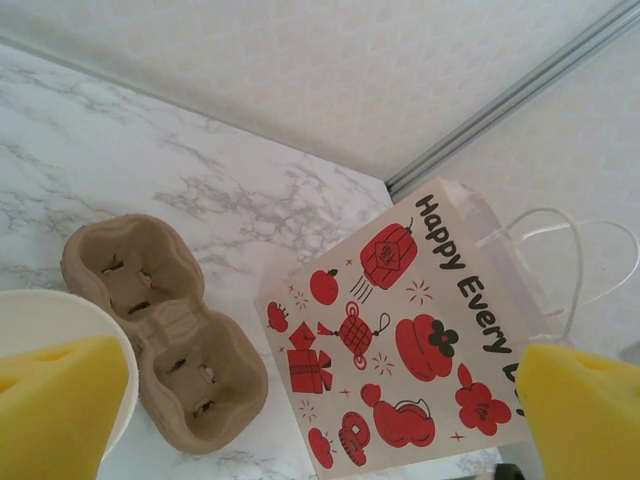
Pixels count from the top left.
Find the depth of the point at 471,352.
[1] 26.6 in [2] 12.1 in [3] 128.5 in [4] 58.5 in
[2]
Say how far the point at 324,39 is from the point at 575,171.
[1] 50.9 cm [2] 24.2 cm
[1]
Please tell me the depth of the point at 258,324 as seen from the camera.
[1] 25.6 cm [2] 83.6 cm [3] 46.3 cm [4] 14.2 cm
[3]
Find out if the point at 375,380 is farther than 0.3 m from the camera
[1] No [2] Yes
[2]
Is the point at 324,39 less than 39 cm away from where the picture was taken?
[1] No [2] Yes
[1]
